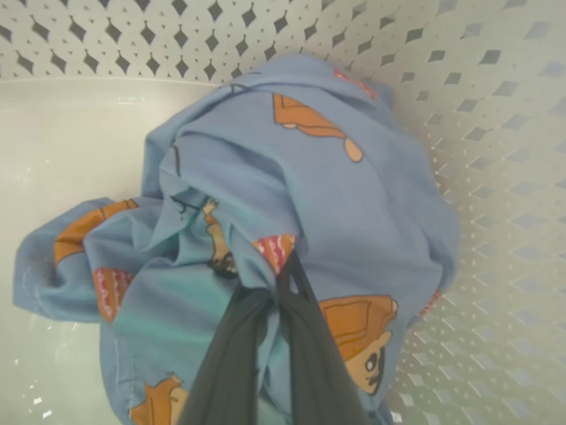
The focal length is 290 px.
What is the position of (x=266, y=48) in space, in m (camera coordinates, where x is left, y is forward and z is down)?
(0.006, 0.108, -0.063)

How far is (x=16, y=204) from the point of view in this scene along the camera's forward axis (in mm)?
126

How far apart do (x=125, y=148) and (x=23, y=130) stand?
0.044 m

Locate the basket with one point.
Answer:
(523,148)

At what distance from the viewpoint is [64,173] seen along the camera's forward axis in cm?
13.1

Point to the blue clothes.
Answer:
(317, 176)

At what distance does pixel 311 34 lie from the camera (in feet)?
0.333

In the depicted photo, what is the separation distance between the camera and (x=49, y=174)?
0.130 metres

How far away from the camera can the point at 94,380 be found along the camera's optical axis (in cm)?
13.7

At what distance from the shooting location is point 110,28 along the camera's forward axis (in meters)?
0.095

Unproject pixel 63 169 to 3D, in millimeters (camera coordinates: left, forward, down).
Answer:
(103, 131, -20)

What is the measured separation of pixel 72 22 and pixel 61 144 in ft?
0.199

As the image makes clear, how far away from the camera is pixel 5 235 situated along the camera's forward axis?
4.92 inches

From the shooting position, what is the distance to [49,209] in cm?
13.0
